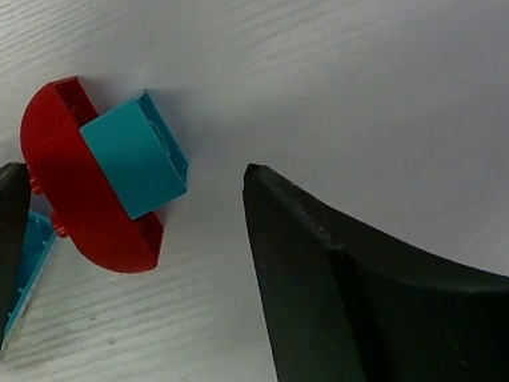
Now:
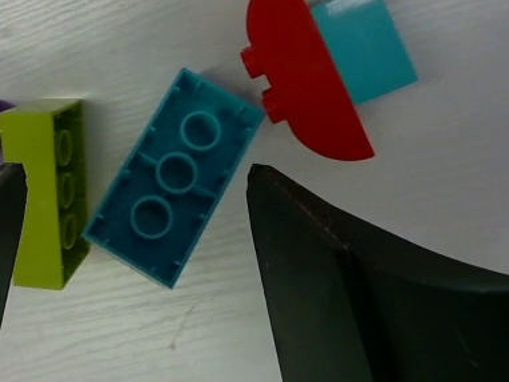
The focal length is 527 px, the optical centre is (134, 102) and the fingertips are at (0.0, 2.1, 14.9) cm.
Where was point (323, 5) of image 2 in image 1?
[93, 122]
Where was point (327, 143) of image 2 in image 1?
[111, 257]
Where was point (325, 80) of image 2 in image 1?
[101, 197]
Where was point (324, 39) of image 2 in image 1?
[96, 157]
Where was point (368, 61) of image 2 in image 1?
[140, 177]
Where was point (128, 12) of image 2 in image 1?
out of view
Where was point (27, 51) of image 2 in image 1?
out of view
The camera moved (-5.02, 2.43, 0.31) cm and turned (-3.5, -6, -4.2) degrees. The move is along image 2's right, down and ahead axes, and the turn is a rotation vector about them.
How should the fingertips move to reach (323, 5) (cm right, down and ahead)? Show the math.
In image 1: (93, 122)
Lens distortion: small
With the camera's turn undone = (93, 122) rotated by (3.5, 6, 4.2) degrees = (148, 89)
Disparity in x = 148 - 323 = -175 px
Pixels from centre = 148 - 134 = 14 px
Depth = (focal length × move right - pixels from centre × move ahead) / disparity = (527 × (-5.02) - 14 × 0.31) / (-175) = (-2645.54 - 4.34) / (-175) = -2649.88 / (-175) = 15.1 cm
Right of the camera = (x - centre x) × depth / focal length = (323 - 134) × 15.1 / 527 = 5.4 cm
Down from the camera = (y - centre y) × depth / focal length = (5 - 102) × 15.1 / 527 = -2.8 cm
From the fingertips = (right, down, depth) - fingertips = (5.4, -2.8, 15.1) - (0.0, 2.1, 14.9) = (5.4, -4.9, 0.2) cm
Is that point where the fingertips would close? no
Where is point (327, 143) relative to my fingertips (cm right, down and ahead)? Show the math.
In image 1: (111, 257)
Lens distortion: small
With the camera's turn undone = (111, 257) rotated by (3.5, 6, 4.2) degrees = (156, 223)
Disparity in x = 156 - 327 = -171 px
Pixels from centre = 156 - 134 = 22 px
Depth = (focal length × move right - pixels from centre × move ahead) / disparity = (527 × (-5.02) - 22 × 0.31) / (-171) = (-2645.54 - 6.82) / (-171) = -2652.36 / (-171) = 15.5 cm
Right of the camera = (x - centre x) × depth / focal length = (327 - 134) × 15.5 / 527 = 5.7 cm
Down from the camera = (y - centre y) × depth / focal length = (143 - 102) × 15.5 / 527 = 1.2 cm
From the fingertips = (right, down, depth) - fingertips = (5.7, 1.2, 15.5) - (0.0, 2.1, 14.9) = (5.7, -0.9, 0.6) cm
Is that point where the fingertips would close? no
